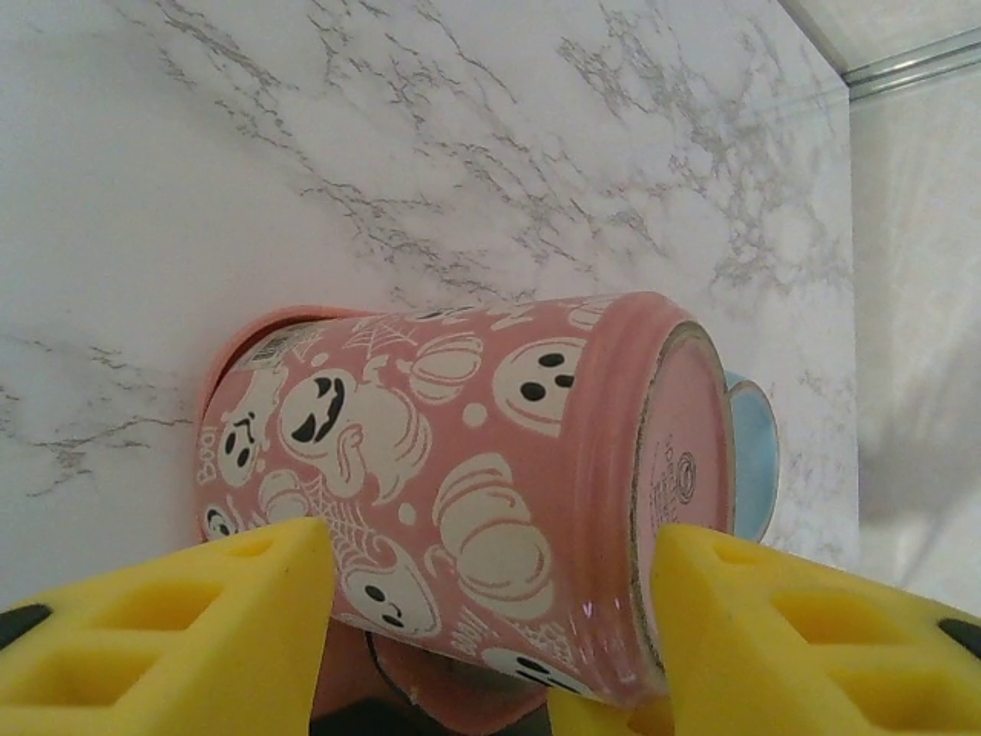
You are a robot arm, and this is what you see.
**If you listed the objects in the order a Hebrew reader scans a line, which comes first, the pink faceted mug near <495, 459> or the blue mug near <754, 425>?**
the blue mug

**Would a right-to-left scan of this photo reach the pink faceted mug near <495, 459> before the blue mug near <754, 425>?**
no

